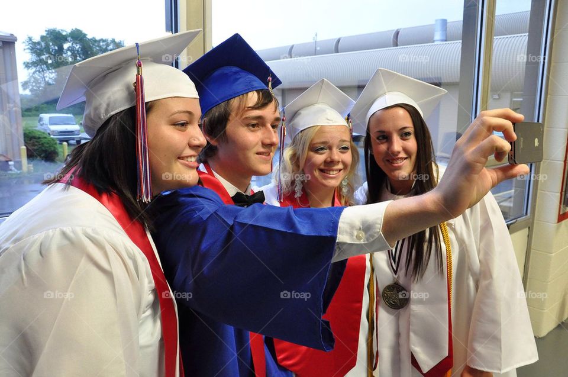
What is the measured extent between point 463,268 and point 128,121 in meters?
1.22

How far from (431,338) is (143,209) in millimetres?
1067

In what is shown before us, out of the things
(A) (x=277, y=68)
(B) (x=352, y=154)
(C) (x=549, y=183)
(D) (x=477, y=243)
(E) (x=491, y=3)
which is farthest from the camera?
(C) (x=549, y=183)

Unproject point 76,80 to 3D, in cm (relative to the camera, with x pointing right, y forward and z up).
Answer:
(-46, 101, 24)

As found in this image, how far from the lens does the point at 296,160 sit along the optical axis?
5.78ft

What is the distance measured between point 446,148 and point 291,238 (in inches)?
91.6

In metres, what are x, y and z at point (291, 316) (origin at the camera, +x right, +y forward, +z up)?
(0.02, 0.96, -0.27)

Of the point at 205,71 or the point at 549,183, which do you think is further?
the point at 549,183

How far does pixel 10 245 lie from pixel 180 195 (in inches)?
14.3

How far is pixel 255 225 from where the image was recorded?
3.00ft

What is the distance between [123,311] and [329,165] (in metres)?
1.04

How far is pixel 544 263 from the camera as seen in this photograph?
3379 millimetres

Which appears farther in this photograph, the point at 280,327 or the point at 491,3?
the point at 491,3

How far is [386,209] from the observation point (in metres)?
0.91

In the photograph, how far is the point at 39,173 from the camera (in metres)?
1.50

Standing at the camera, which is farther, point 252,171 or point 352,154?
point 352,154

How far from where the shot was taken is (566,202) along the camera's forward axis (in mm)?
3365

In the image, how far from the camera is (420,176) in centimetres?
163

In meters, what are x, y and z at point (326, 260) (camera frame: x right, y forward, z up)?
(0.09, 0.90, -0.14)

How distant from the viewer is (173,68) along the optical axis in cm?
105

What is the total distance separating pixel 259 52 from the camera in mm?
2166

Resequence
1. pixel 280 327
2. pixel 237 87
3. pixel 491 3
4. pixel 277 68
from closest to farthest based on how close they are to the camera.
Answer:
pixel 280 327 < pixel 237 87 < pixel 277 68 < pixel 491 3

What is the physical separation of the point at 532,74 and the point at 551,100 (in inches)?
10.1
